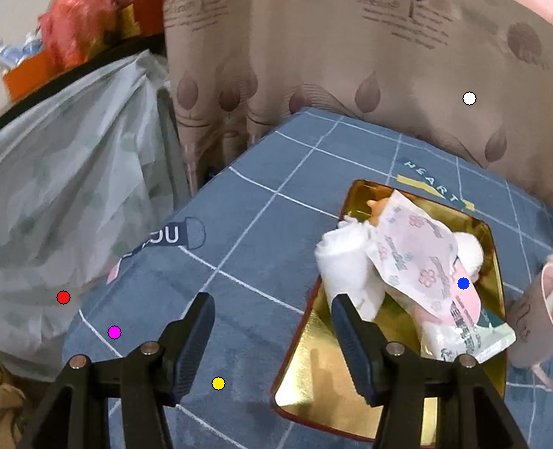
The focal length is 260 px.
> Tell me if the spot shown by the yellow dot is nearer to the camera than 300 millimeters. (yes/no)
Yes
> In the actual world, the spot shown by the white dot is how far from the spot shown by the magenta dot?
Approx. 614 millimeters
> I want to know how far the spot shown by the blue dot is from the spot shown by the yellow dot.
Approx. 212 millimeters
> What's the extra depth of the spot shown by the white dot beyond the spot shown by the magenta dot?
Approx. 144 millimeters
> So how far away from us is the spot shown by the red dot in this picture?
Approx. 486 millimeters
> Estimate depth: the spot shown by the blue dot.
Approx. 168 millimeters
